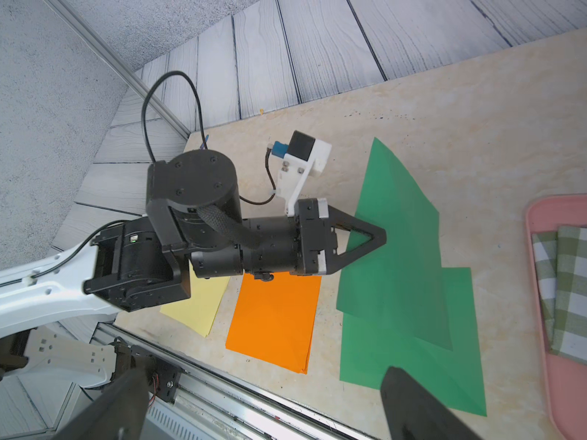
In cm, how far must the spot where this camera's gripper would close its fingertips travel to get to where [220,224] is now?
10.1

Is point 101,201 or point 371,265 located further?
point 101,201

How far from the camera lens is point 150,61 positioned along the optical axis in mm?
773

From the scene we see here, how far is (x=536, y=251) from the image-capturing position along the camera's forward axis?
1.276 feet

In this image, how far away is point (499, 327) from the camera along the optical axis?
369 mm

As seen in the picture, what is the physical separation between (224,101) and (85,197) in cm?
52.2

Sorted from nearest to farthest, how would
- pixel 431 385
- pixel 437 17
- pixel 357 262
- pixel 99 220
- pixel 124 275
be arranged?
1. pixel 124 275
2. pixel 357 262
3. pixel 431 385
4. pixel 437 17
5. pixel 99 220

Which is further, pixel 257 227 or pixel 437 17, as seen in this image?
pixel 437 17

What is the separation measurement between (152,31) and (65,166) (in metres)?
0.437

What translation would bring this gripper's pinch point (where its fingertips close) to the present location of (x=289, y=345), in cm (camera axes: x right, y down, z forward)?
(0.0, 16.9, 36.7)

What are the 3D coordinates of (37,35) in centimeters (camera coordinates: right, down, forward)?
(-66.1, -44.3, 58.4)

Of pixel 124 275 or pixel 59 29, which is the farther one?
pixel 59 29

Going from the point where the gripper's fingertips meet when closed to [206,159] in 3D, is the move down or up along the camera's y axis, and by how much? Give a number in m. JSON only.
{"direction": "up", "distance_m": 0.094}

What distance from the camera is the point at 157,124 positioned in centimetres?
86.2

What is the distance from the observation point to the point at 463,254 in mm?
420

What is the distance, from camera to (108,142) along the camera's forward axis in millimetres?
753

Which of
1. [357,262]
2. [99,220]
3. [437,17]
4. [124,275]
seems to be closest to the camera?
[124,275]

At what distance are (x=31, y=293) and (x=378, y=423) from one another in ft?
1.510

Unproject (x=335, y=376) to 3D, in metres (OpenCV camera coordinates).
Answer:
(0.067, 0.245, 0.414)

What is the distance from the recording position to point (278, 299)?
0.505 m

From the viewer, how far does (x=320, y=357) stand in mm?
433

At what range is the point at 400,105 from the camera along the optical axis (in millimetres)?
576

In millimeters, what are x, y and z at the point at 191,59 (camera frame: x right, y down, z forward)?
(-322, -467, 758)

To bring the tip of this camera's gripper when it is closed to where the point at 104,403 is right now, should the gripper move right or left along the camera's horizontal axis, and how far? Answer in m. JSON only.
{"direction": "left", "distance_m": 0.046}

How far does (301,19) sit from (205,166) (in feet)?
2.036

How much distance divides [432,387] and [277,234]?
0.328m

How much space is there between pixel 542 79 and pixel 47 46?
1102 millimetres
